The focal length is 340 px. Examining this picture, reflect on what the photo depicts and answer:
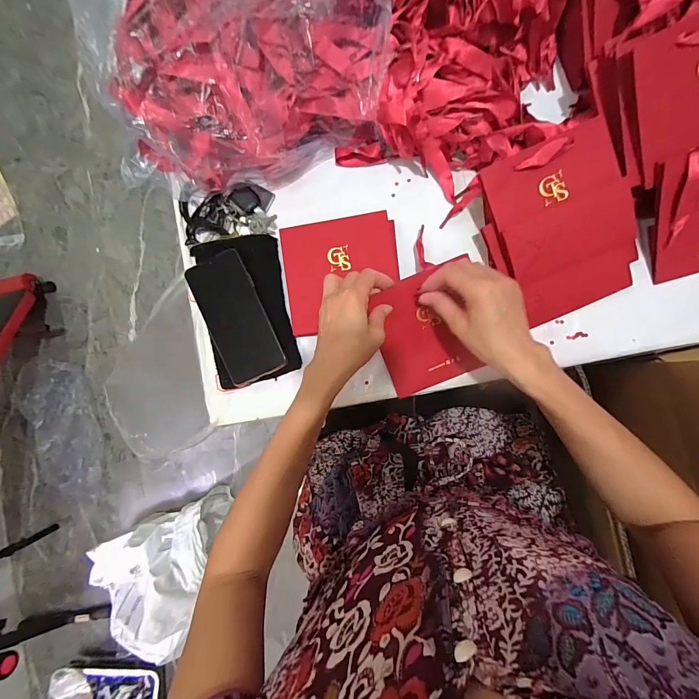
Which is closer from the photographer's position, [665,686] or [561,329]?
[665,686]

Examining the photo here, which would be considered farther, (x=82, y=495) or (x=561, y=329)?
(x=82, y=495)

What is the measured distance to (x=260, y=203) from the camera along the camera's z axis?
47.4cm

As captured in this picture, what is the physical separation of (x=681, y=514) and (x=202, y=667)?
0.41 m

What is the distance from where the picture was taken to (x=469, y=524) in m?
0.29

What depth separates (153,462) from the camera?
1.34m

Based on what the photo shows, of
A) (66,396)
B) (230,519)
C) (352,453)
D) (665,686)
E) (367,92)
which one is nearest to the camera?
(665,686)

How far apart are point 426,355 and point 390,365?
4.8 centimetres

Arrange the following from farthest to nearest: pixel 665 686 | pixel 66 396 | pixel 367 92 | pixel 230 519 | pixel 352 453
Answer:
pixel 66 396 → pixel 352 453 → pixel 367 92 → pixel 230 519 → pixel 665 686

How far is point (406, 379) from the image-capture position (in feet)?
1.45

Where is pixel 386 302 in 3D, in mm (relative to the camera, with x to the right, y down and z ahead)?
(45, -57, 415)

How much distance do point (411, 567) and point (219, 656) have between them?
163mm

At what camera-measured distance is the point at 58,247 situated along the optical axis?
1.38m

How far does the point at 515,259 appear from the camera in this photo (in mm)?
404

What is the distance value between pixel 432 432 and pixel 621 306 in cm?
29.3

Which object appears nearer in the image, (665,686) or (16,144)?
(665,686)

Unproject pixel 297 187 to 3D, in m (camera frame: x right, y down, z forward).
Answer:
(-0.072, -0.223, 0.475)

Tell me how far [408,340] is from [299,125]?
292 mm

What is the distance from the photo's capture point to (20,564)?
4.552ft

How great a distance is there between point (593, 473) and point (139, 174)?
2.134ft

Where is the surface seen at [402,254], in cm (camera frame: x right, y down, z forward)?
(7.0, -12.6, 45.6)

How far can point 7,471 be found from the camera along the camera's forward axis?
1.40 metres

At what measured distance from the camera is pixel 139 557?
1169mm
